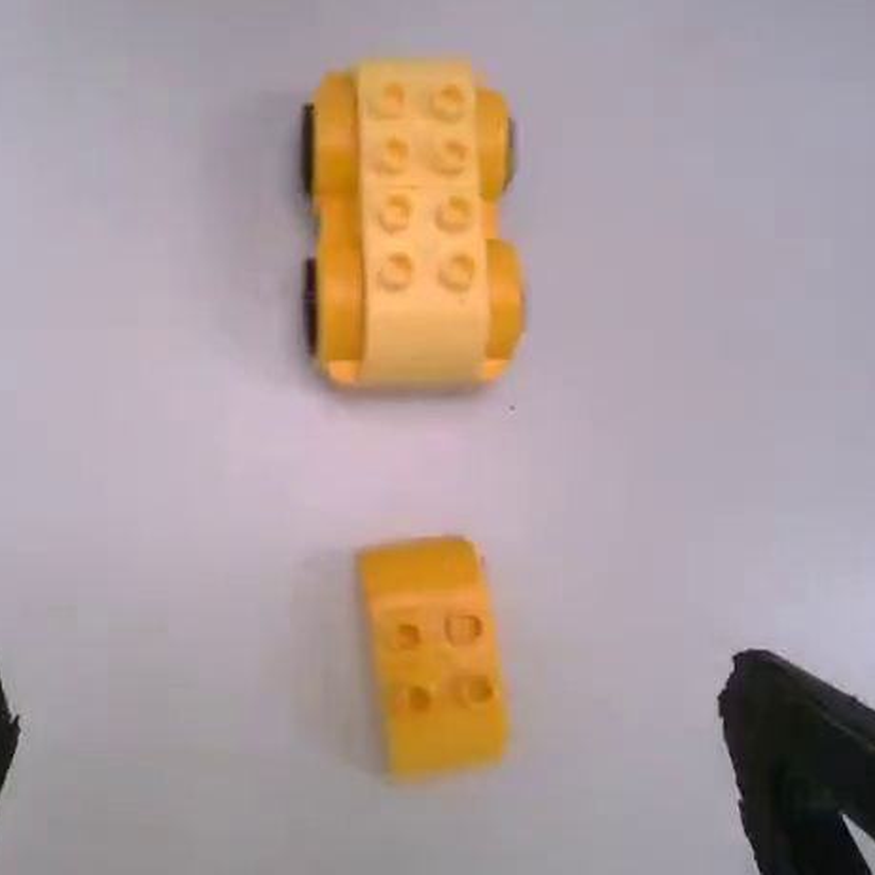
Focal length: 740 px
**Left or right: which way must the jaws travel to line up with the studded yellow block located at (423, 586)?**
right

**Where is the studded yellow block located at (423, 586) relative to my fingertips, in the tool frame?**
right: 1.4 cm, down: 5.0 cm, forward: 8.6 cm

